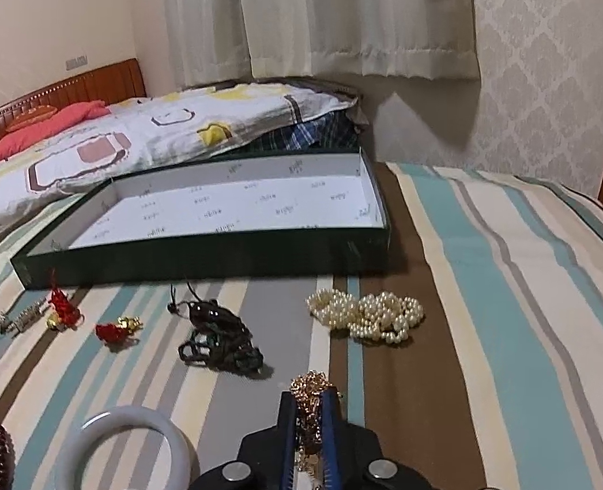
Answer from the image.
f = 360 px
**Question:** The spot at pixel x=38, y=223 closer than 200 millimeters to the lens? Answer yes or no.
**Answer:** no

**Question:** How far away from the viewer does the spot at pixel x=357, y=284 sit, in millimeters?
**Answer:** 229 millimeters.

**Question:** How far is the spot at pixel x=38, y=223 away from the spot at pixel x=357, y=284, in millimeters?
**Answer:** Approximately 486 millimeters.

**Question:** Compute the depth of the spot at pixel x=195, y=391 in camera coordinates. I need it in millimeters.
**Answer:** Depth: 161 millimeters.

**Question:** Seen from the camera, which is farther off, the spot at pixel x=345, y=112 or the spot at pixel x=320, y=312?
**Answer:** The spot at pixel x=345, y=112 is further away.

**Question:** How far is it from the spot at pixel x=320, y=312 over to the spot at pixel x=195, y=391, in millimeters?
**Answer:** That's roughly 83 millimeters.

